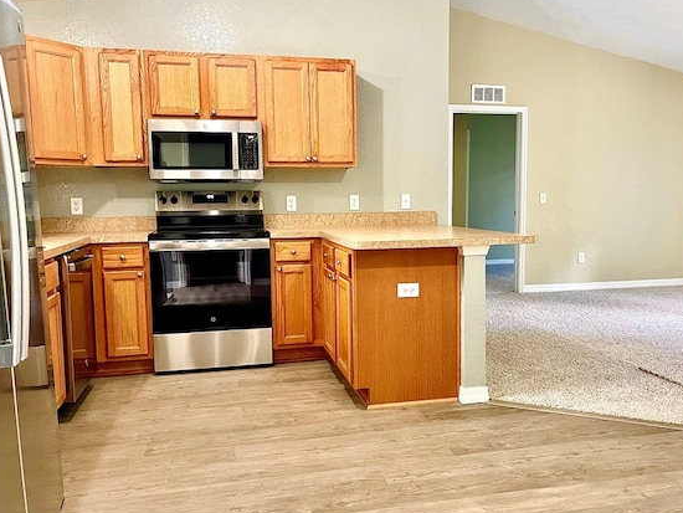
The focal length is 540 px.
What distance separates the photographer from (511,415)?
2812mm

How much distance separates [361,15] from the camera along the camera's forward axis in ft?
13.4

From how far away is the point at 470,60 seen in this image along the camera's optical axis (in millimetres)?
5692

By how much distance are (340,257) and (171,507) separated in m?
1.58

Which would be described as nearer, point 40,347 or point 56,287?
point 40,347

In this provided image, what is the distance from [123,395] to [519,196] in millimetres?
4497

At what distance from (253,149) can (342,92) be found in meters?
0.75

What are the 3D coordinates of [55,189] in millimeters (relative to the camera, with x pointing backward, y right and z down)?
(-3891, -2010, -473)

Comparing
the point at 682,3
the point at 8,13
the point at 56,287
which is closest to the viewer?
the point at 8,13

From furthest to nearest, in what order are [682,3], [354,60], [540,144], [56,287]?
[540,144] → [682,3] → [354,60] → [56,287]

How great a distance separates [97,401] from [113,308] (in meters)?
0.62

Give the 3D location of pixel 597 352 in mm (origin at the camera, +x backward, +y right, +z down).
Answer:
(-3861, 1862, 693)

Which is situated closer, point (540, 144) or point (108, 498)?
point (108, 498)

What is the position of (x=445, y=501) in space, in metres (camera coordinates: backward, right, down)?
(-2.05, 0.39, 0.93)

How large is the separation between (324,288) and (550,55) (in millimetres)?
4090

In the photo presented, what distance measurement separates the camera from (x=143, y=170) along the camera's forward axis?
13.0 ft

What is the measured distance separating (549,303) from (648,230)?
1.95 meters

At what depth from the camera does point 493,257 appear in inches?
343

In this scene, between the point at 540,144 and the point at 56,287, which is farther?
the point at 540,144

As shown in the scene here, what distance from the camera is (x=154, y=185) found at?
157 inches

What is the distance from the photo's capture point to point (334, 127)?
3849mm

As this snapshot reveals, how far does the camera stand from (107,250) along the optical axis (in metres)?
3.51

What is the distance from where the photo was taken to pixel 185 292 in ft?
11.8
